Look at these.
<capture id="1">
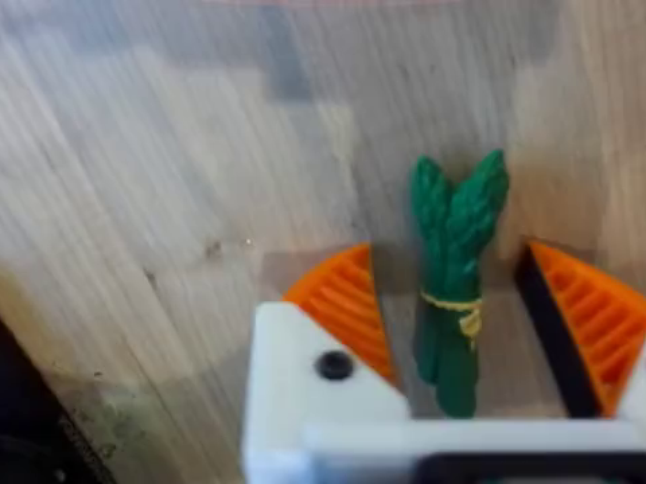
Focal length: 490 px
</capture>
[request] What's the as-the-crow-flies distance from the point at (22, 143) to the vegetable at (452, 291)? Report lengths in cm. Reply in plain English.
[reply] ~15.9 cm
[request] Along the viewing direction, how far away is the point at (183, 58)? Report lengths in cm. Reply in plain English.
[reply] Approximately 16.4 cm.
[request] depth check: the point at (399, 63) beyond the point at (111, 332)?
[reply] No.
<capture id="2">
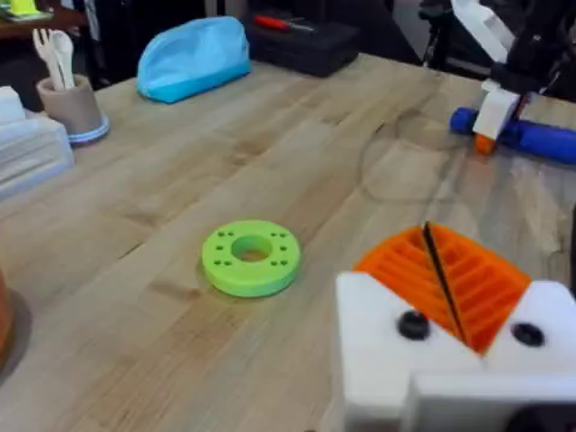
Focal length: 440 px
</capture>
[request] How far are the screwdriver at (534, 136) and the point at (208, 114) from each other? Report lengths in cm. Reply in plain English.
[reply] Close to 47.0 cm.
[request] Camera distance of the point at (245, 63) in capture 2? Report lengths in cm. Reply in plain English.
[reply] Maybe 78.5 cm.
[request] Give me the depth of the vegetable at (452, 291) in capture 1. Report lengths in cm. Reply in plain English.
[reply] I'd say 17.7 cm.
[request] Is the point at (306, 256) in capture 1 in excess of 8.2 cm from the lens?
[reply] Yes.
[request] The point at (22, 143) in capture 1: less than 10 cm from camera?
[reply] No.
